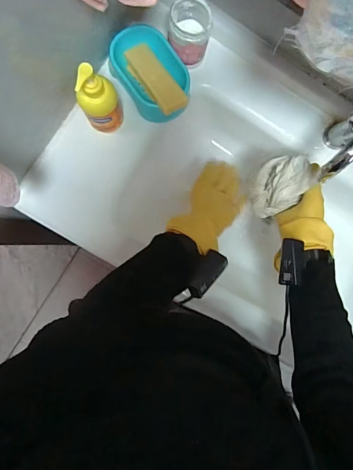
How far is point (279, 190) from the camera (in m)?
0.573
